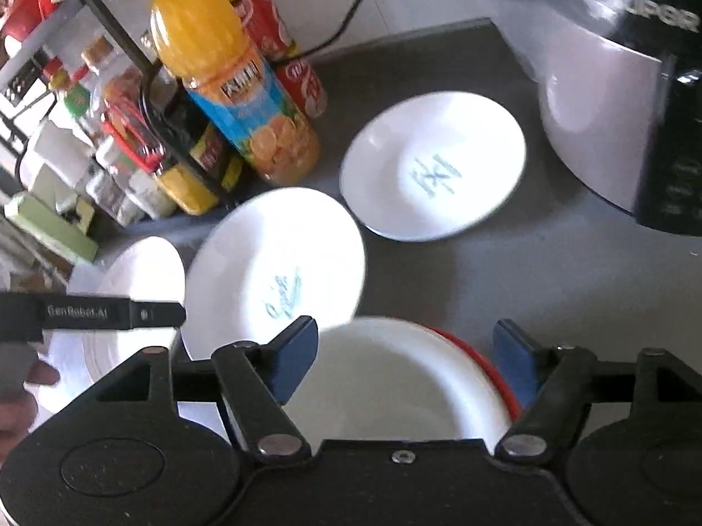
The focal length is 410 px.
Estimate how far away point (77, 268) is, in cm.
56.8
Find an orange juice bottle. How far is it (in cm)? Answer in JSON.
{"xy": [201, 41], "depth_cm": 30.4}
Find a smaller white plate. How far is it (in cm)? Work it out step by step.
Location: (436, 162)
Opposite edges: (352, 211), (515, 120)
Size in pixels = √((515 − 352)² + (211 − 120)²) = 187 px
Physical size ≈ 17.6 cm
Depth = focal length × physical size / size in pixels = 410 × 17.6 / 187 = 38.6 cm
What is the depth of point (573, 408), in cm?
6.6
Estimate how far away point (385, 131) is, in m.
0.432
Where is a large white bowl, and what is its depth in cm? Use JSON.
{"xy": [284, 257], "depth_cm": 40.9}
